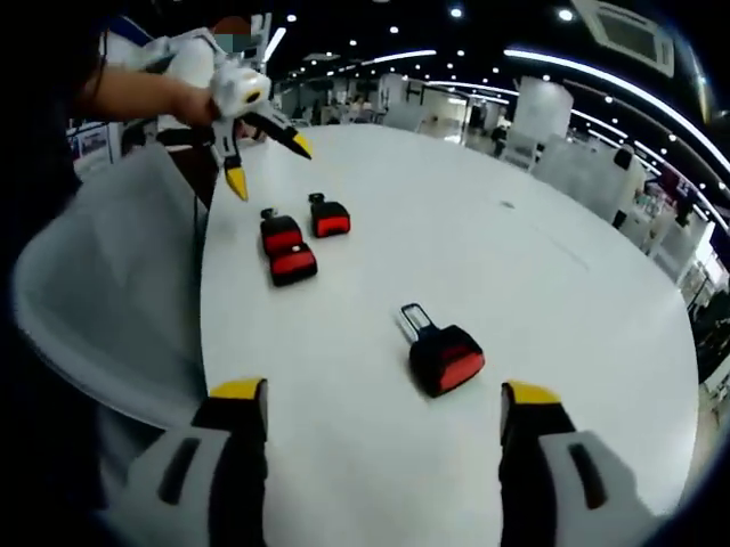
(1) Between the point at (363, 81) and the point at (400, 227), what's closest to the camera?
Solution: point at (400, 227)
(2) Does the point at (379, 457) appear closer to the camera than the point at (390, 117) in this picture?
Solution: Yes.
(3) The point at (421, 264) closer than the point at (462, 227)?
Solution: Yes.
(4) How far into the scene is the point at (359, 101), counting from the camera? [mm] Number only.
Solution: 4966
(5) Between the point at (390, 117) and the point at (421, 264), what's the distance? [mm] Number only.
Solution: 1872
